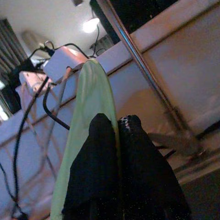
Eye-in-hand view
### What is the range offset of the spot at pixel (x=6, y=86) behind the spot at pixel (x=30, y=108)? Report lengths in cm.
9.6

### quick q: the spot at pixel (x=215, y=21) farther from cam than the spot at pixel (x=104, y=158)?
Yes.

### Please tell me the depth of the metal pipe @ (x=149, y=82) as seen from the camera. Report lengths in cm.
31.4

### The spot at pixel (x=151, y=77) — depth? Report lengths in cm.
31.0

